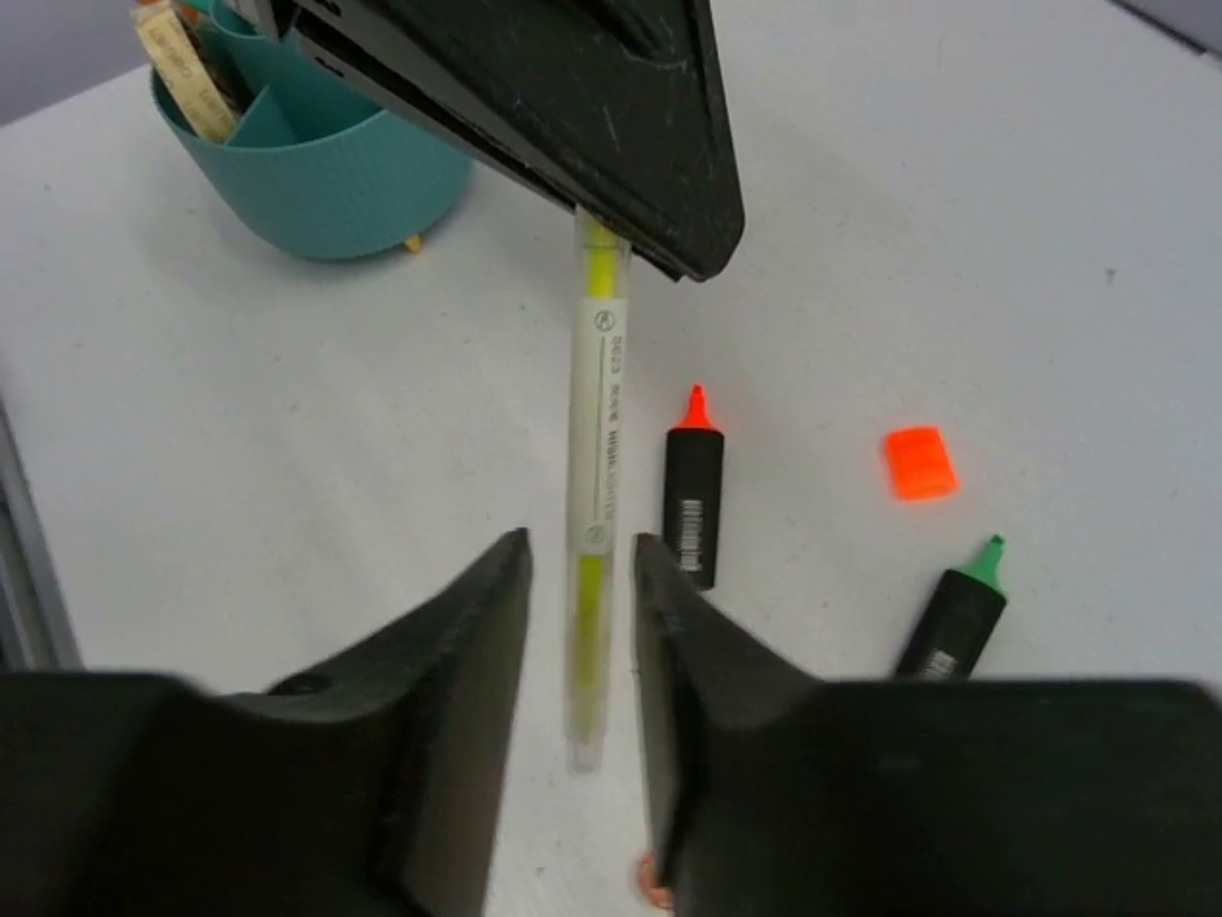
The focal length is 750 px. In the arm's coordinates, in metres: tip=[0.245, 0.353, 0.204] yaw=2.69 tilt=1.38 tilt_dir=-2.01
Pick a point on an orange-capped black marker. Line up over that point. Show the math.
Orange-capped black marker: at (694, 444)
Spot straight below the gripper: (579, 552)
Error right in the image ≈ 0.032 m
Error up in the image ≈ 0.118 m
Image right, in the arm's axes = (cos(yaw), sin(yaw)) = (cos(2.69), sin(2.69)) = (-0.900, 0.436)
Image up, in the arm's axes = (-sin(yaw), cos(yaw)) = (-0.436, -0.900)
Move = error right × image right + error up × image up = 0.032 × (-0.900, 0.436) + 0.118 × (-0.436, -0.900) = (-0.080, -0.092) m
Goal = tip + move = (0.245, 0.353) + (-0.080, -0.092) = (0.165, 0.261) m
Length of the move = √((-0.080)² + (-0.092)²) = 0.122 m
Lined up to begin with (within 0.02 m)? 0.122 ≥ 0.02, so no
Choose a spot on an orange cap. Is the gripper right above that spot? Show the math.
Orange cap: at (923, 476)
Spot straight below the gripper: (579, 552)
Error right in the image ≈ 0.134 m
Error up in the image ≈ 0.101 m
Image right, in the arm's axes = (cos(yaw), sin(yaw)) = (cos(2.69), sin(2.69)) = (-0.900, 0.436)
Image up, in the arm's axes = (-sin(yaw), cos(yaw)) = (-0.436, -0.900)
Move = error right × image right + error up × image up = 0.134 × (-0.900, 0.436) + 0.101 × (-0.436, -0.900) = (-0.165, -0.032) m
Goal = tip + move = (0.245, 0.353) + (-0.165, -0.032) = (0.080, 0.321) m
Length of the move = √((-0.165)² + (-0.032)²) = 0.168 m
Lined up (within 0.02 m)? 0.168 ≥ 0.02, so no
